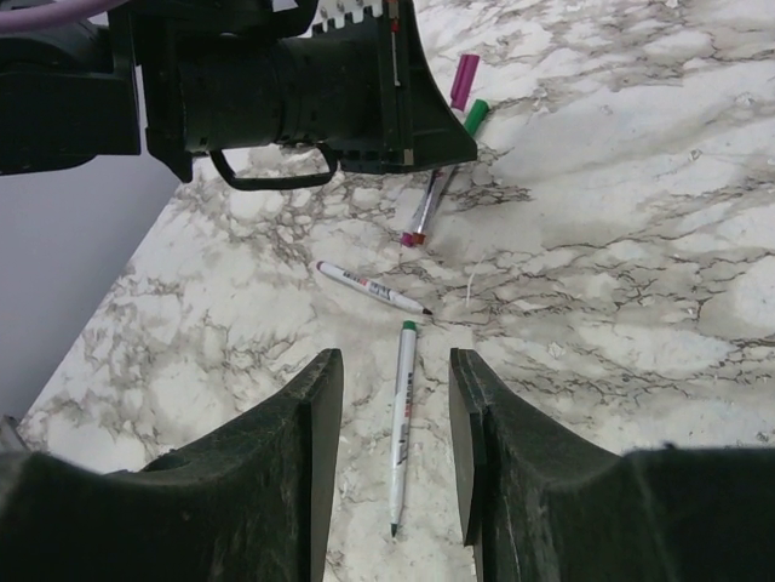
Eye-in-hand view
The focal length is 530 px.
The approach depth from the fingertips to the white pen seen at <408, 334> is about 0.124 metres.
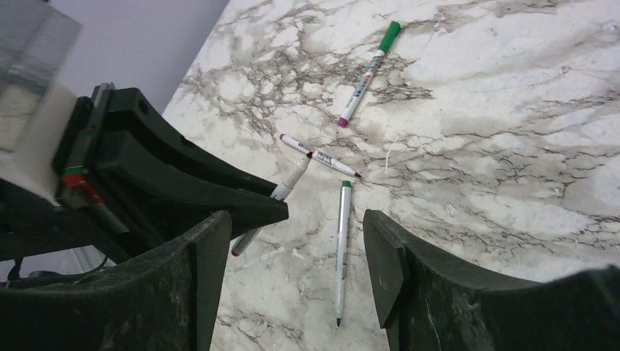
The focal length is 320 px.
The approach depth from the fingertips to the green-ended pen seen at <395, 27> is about 0.285 metres.
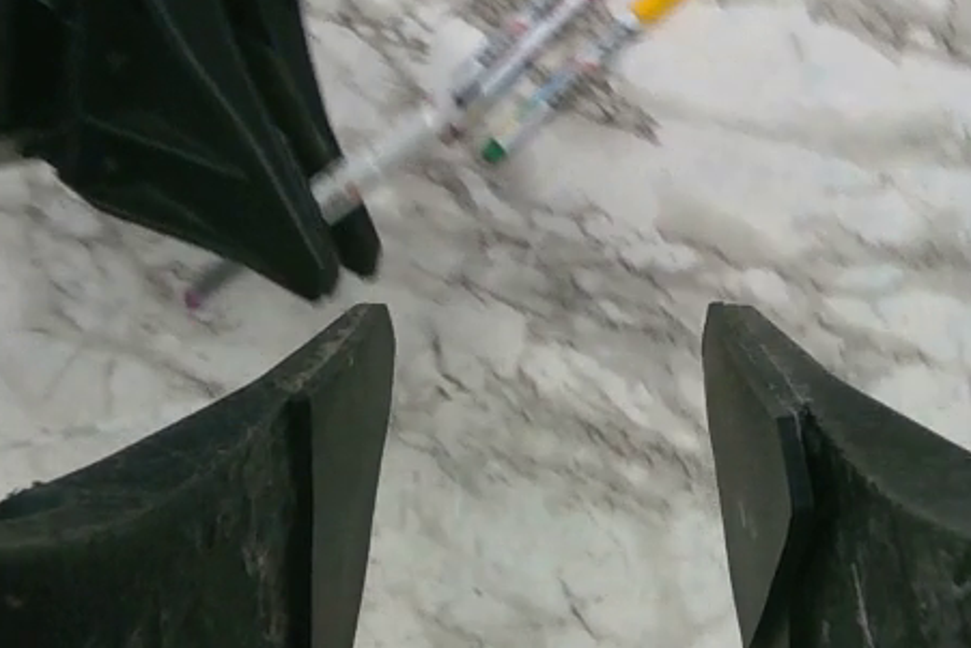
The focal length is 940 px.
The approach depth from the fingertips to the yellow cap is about 0.282 metres.
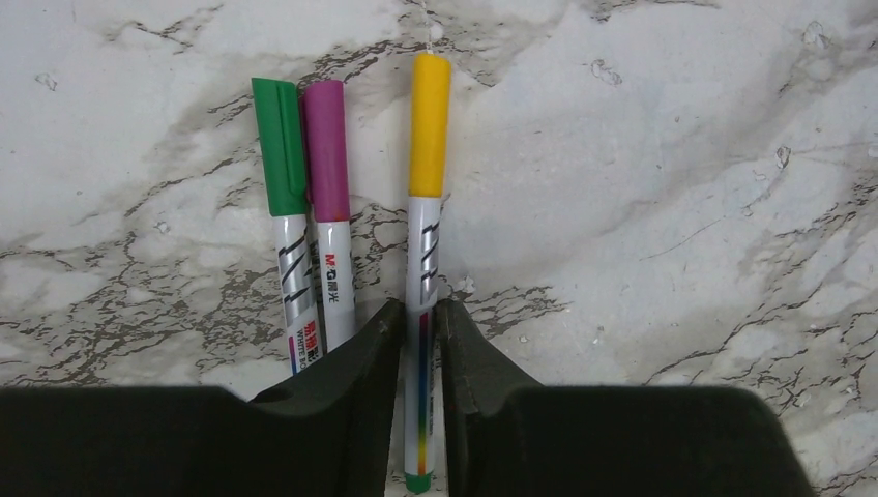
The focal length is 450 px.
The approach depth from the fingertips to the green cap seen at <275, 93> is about 0.037 metres.
